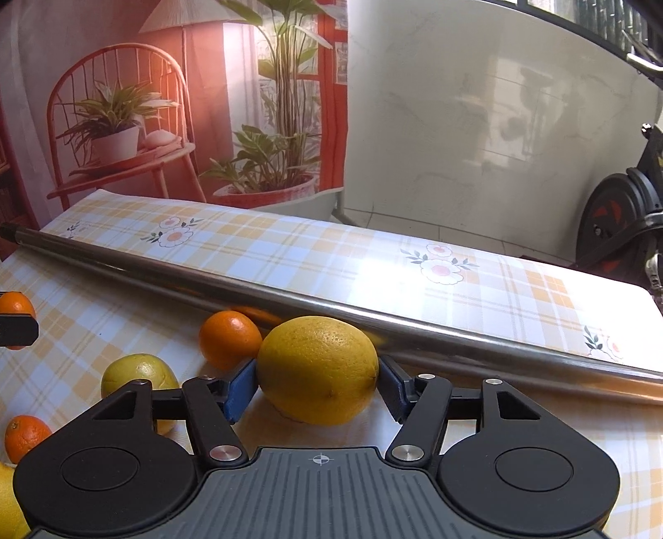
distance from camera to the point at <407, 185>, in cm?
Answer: Somewhere near 117.4 centimeters.
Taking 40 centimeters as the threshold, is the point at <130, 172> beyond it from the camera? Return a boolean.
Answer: true
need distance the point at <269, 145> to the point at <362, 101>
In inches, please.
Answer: Best guess: 17.2 inches.
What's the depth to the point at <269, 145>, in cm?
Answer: It's about 85.2 centimeters away.
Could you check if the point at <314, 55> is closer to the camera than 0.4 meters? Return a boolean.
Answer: false
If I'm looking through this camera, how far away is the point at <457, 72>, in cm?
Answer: Depth: 81.5 centimeters.
